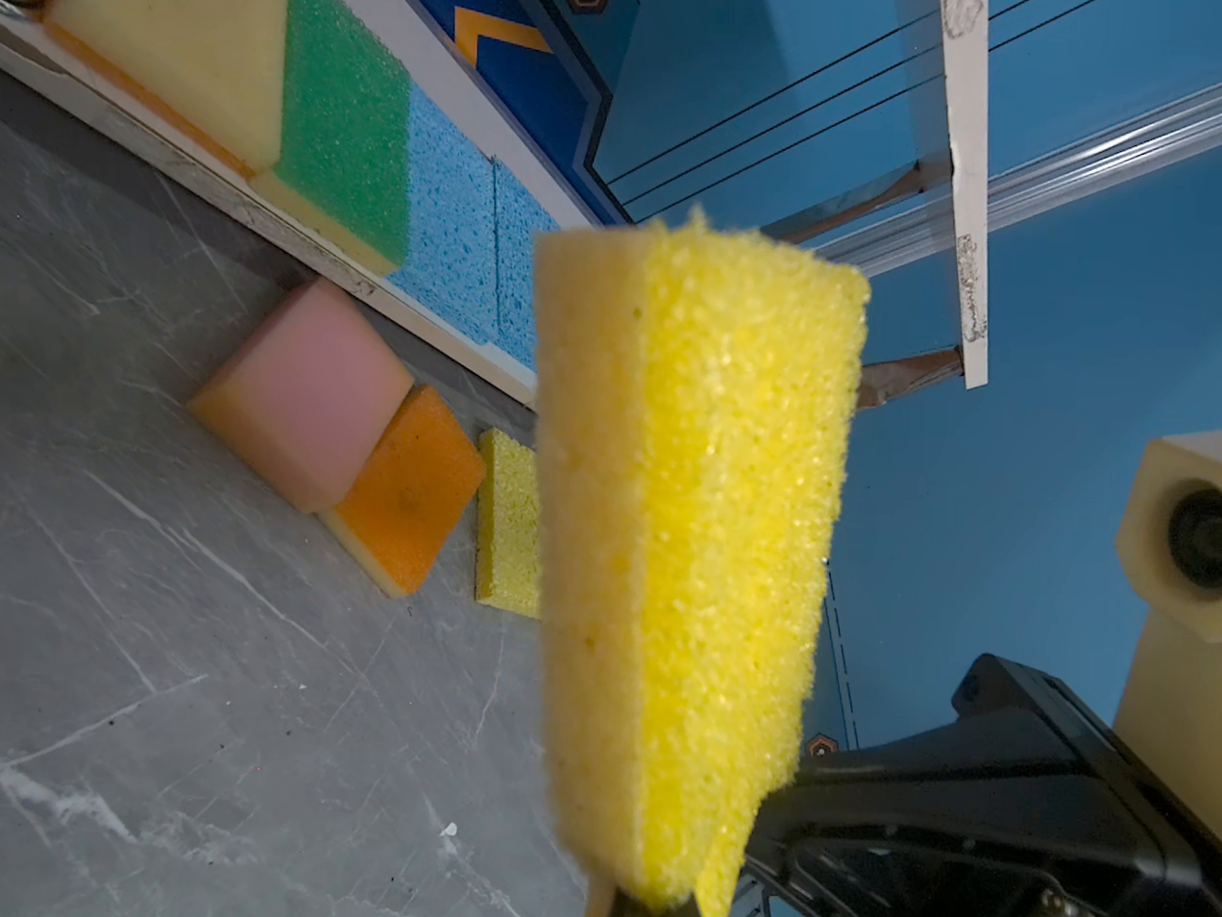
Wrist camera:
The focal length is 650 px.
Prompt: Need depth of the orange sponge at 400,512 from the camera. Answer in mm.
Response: 374 millimeters

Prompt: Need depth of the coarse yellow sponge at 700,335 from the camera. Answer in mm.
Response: 71 millimeters

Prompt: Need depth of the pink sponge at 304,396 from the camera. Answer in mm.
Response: 320 millimeters

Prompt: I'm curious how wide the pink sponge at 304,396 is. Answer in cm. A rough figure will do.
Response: 10 centimeters

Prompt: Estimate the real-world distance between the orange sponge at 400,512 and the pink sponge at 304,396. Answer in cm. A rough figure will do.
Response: 8 centimeters

